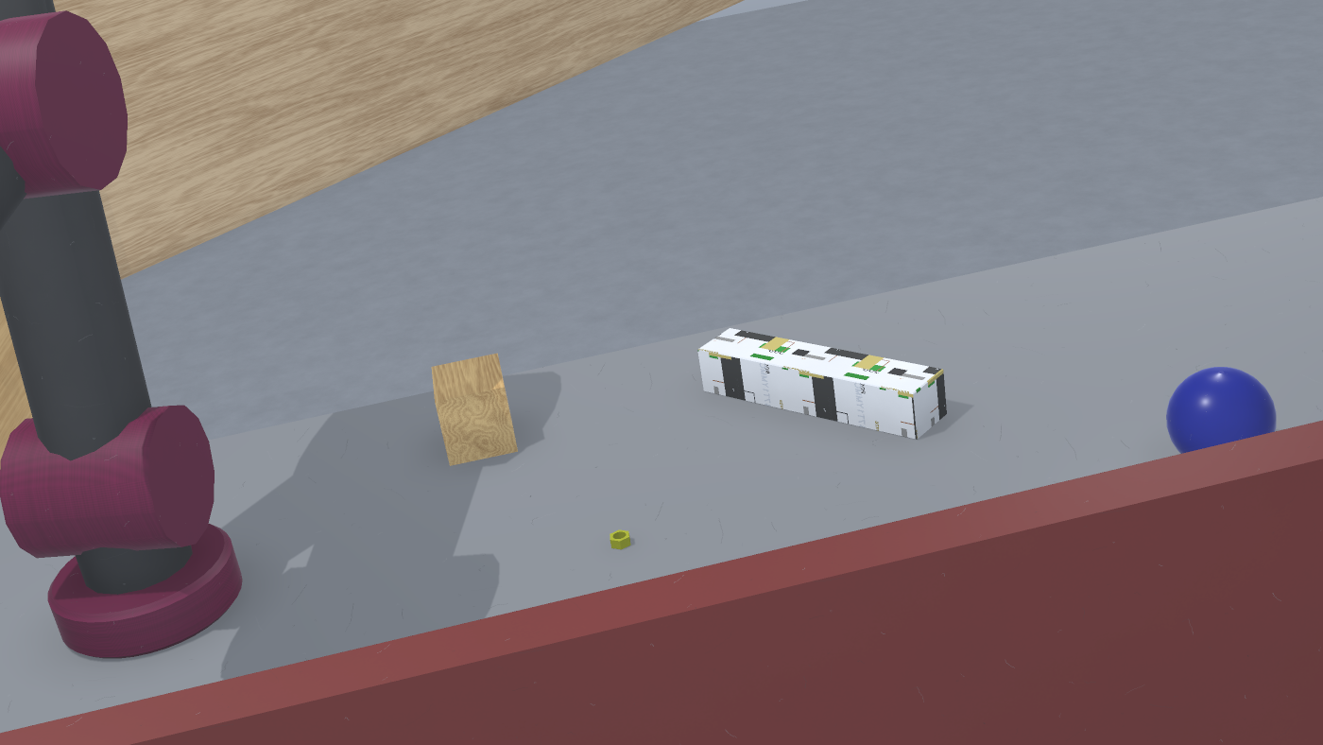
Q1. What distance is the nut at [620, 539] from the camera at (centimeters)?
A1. 103.4

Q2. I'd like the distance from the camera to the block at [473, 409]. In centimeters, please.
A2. 116.4

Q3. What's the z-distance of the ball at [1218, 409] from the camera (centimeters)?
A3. 97.6

